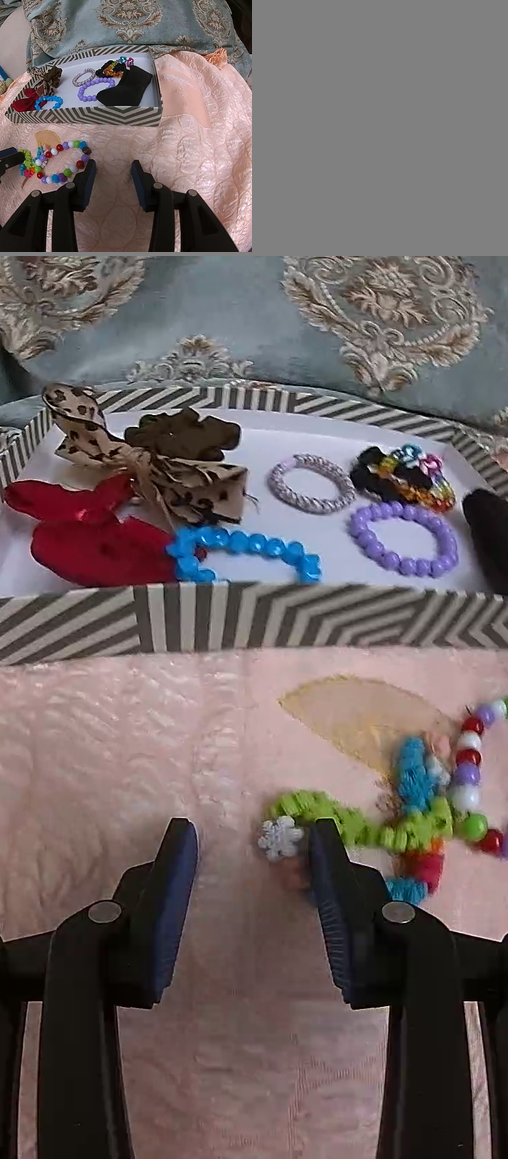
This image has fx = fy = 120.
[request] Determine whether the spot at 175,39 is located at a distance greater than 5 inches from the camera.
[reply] Yes
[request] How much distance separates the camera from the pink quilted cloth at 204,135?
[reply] 5.1 inches
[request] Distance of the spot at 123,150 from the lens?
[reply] 5.2 inches
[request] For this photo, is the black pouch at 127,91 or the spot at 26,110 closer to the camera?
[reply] The black pouch at 127,91
